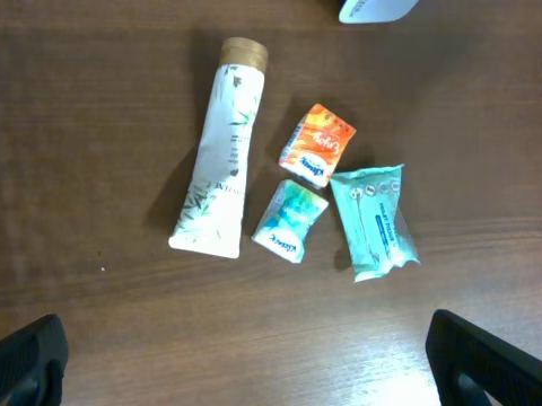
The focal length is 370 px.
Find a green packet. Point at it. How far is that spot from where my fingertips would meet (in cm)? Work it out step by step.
Where the fingertips would meet: pixel (245, 333), depth ≈ 9.5 cm
Green packet: pixel (367, 187), depth ≈ 38.5 cm
Ahead = object depth − fingertip depth = 38.5 − 9.5 = 29.0 cm
Right of the fingertips ≈ 12.5 cm
Down from the fingertips ≈ -5.1 cm
Straight-line distance = √(ahead² + right² + down²) = √(29.0² + 12.5² + (-5.1)²) = 32.0 cm
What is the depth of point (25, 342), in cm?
8.0
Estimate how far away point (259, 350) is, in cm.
38.7
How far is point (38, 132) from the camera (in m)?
0.35
